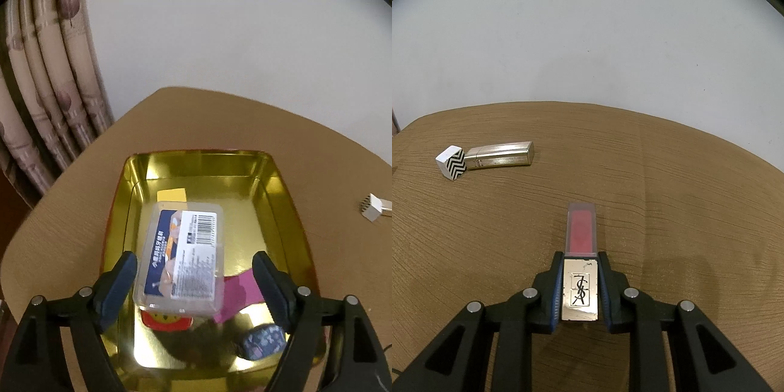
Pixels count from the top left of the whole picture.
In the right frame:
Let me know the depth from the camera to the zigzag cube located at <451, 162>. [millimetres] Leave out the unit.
168

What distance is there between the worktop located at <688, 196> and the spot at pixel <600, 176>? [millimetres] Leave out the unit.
93

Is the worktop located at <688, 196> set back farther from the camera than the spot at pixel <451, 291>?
Yes.

